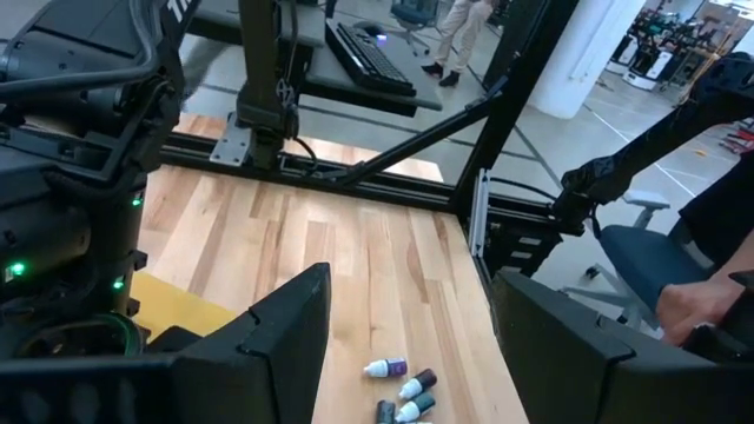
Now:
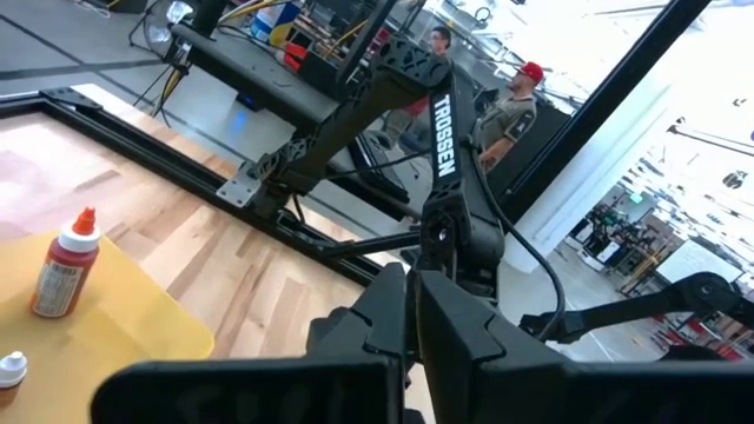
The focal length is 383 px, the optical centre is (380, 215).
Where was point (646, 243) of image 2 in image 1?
[704, 40]
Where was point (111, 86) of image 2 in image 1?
hidden
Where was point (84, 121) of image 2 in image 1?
hidden
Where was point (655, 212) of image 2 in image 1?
[712, 0]
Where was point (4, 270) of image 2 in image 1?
hidden
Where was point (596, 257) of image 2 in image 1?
[646, 75]
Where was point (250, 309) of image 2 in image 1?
[279, 266]
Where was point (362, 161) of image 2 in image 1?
[353, 66]
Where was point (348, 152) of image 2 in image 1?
[336, 61]
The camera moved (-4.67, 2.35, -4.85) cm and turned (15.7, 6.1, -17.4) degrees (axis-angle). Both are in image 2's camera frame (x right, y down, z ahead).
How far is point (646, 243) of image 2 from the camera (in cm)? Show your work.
Match in image 1: (704, 40)
Lens distortion: small
Without the rotation = (704, 40) rotated by (-15.7, -6.1, 17.4) degrees = (645, 246)
Parallax in y = 246 − 243 = 3 px, too small to triangulate
Depth ≈ 484.3 cm
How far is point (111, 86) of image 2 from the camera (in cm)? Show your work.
Match in image 1: hidden, so can't triangulate
Depth ≈ 243.5 cm
